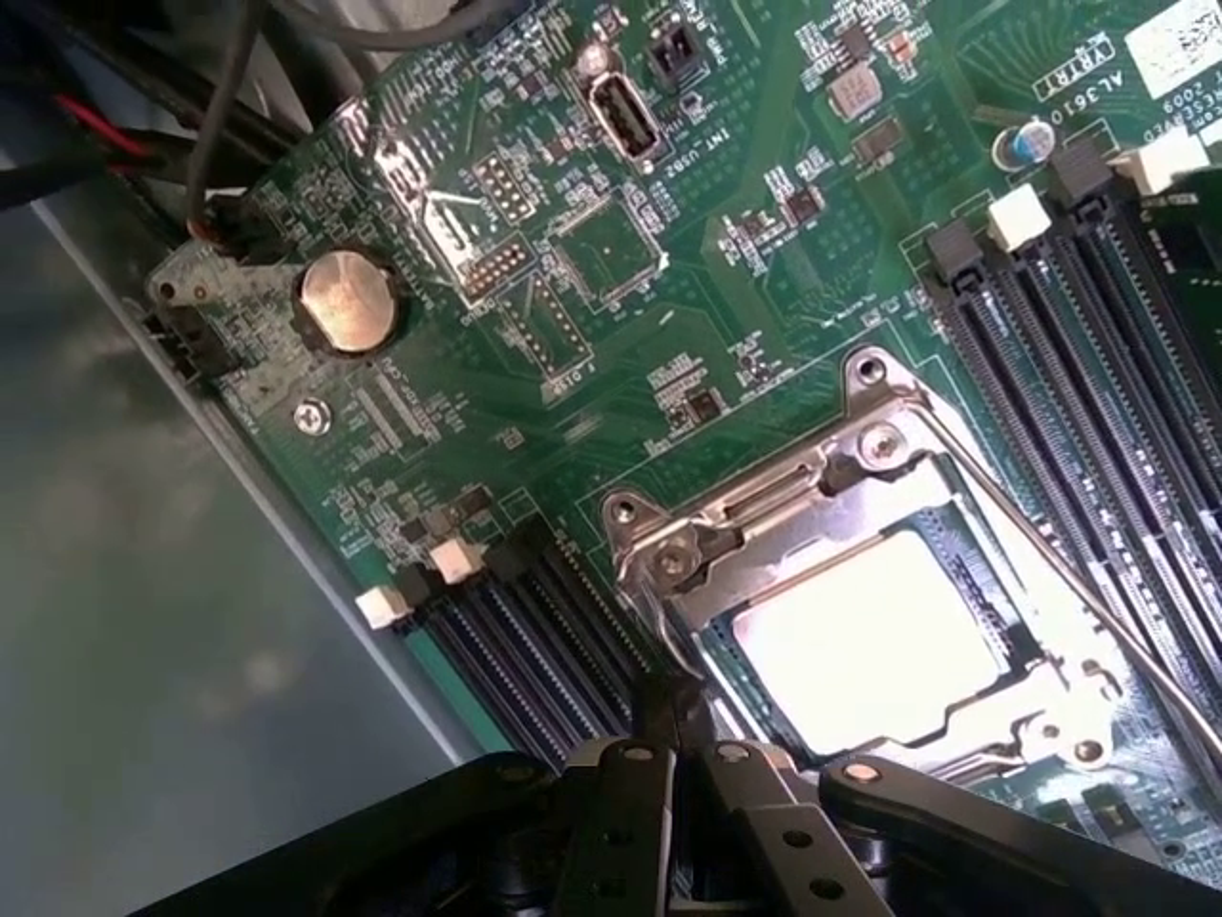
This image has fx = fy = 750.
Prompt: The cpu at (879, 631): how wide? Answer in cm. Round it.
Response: 4

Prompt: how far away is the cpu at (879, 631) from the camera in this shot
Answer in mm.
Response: 149

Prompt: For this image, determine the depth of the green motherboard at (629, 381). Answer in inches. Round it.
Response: 6

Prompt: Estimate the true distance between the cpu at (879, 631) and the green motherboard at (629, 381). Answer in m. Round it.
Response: 0.07

